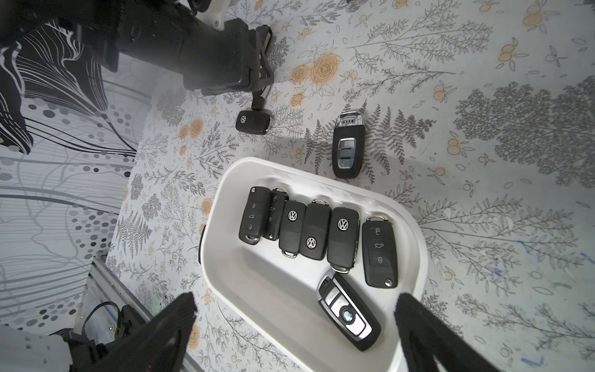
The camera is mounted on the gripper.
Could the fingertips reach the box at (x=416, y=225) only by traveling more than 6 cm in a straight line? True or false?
True
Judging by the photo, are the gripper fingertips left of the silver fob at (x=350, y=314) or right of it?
left
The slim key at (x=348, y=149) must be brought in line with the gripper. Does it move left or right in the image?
left
